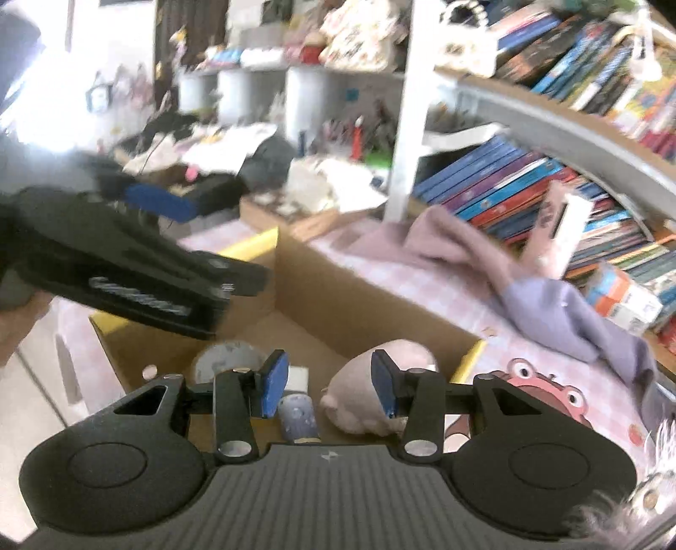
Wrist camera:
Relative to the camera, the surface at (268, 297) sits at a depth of 372 millimeters.
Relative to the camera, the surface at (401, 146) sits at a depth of 524 millimeters.
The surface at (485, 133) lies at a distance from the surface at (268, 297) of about 447 millimeters.
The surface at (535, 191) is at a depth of 454 millimeters.
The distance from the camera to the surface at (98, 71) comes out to 1452 millimeters.
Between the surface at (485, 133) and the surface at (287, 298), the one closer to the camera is the surface at (287, 298).
